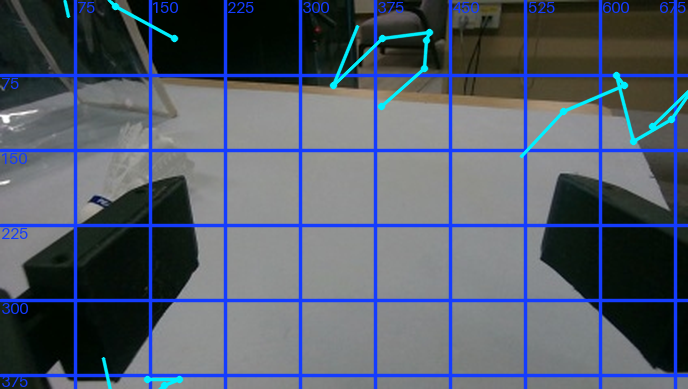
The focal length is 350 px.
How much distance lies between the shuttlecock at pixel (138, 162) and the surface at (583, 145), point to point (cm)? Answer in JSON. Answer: {"estimate_cm": 35.6}
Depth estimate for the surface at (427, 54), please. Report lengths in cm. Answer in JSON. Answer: {"estimate_cm": 375.6}
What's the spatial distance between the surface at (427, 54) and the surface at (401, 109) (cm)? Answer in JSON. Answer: {"estimate_cm": 372.1}
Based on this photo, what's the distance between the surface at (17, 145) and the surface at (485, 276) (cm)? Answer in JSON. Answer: {"estimate_cm": 52.1}
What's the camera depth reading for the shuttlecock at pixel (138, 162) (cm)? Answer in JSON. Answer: {"estimate_cm": 24.9}
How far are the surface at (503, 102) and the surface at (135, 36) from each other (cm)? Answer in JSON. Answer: {"estimate_cm": 45.2}
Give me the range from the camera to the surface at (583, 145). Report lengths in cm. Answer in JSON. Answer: {"estimate_cm": 30.1}
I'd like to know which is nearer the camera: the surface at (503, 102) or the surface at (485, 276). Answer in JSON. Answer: {"estimate": "surface at (485, 276)"}
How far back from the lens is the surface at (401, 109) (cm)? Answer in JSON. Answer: {"estimate_cm": 40.9}
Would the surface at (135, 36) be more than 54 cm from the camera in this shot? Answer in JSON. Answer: {"estimate": false}
